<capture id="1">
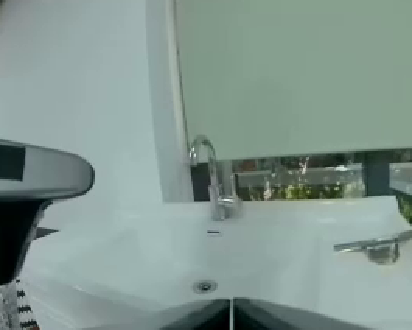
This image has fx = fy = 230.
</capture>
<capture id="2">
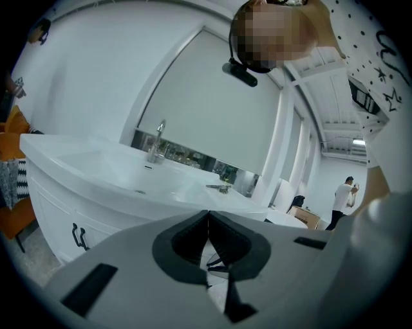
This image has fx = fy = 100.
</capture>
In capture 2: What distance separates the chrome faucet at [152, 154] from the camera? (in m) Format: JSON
{"answer_m": 0.528}
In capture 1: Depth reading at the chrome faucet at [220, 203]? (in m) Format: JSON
{"answer_m": 0.675}
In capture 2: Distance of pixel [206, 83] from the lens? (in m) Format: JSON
{"answer_m": 0.783}
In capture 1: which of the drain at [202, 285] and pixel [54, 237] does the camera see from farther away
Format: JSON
{"answer": "pixel [54, 237]"}
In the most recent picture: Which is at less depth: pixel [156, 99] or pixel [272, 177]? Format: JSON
{"answer": "pixel [156, 99]"}
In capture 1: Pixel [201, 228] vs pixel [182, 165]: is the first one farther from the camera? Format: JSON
{"answer": false}
